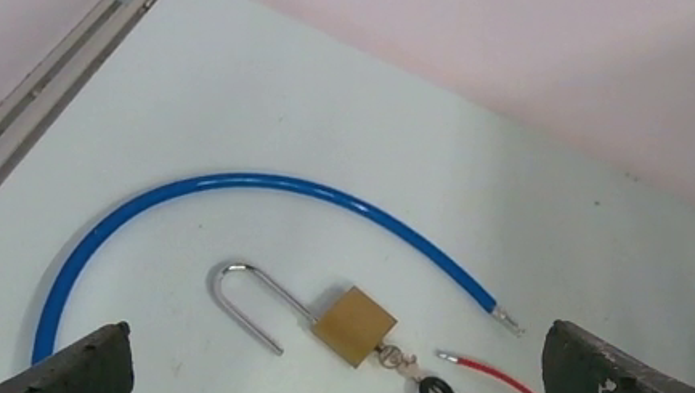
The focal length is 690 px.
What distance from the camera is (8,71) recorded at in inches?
23.60

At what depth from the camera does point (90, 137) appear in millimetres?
564

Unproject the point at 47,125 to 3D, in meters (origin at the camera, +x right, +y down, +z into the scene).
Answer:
(-0.246, -0.057, 0.570)

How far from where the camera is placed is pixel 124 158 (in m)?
0.563

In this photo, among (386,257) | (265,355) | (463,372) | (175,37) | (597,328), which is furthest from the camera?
(175,37)

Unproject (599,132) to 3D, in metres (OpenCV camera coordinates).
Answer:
(0.295, -0.074, 0.817)

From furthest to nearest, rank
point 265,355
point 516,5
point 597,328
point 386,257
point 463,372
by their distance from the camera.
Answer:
1. point 516,5
2. point 597,328
3. point 386,257
4. point 463,372
5. point 265,355

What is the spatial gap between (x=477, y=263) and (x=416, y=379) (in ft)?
0.511

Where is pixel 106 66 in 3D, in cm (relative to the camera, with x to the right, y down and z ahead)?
(-21.5, -11.5, 62.6)

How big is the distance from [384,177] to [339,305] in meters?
0.181

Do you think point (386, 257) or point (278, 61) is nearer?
point (386, 257)

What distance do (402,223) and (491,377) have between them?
0.512 ft

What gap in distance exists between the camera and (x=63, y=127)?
0.561m

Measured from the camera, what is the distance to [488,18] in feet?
2.490

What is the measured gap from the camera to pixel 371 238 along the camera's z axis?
60.6cm

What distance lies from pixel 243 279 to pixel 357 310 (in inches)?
3.55

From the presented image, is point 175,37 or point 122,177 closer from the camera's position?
point 122,177

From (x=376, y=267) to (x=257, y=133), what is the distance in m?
0.168

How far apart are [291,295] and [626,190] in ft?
1.563

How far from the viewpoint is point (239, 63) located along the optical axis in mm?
702

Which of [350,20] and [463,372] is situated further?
[350,20]

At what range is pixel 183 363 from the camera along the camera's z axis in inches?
18.08

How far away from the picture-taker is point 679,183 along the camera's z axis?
2.753 feet
